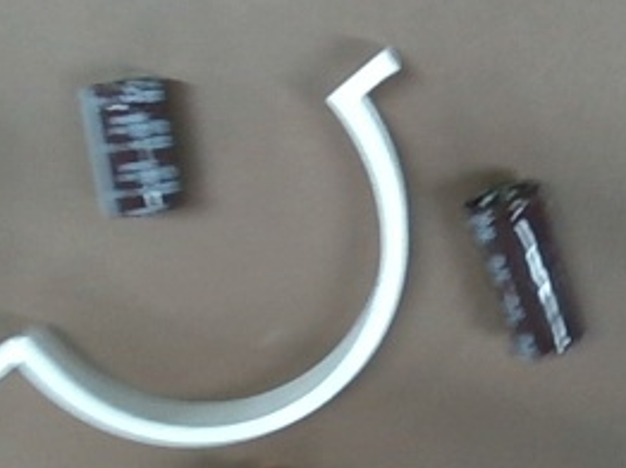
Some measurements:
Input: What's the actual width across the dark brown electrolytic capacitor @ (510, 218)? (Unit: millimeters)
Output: around 26 mm
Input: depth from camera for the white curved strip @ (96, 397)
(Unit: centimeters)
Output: around 35.8 cm
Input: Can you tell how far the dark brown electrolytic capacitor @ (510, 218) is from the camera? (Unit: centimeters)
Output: around 33.3 cm
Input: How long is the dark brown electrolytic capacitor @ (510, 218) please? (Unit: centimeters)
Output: around 6.5 cm
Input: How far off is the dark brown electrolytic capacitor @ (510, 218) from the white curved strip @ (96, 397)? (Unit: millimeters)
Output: around 172 mm
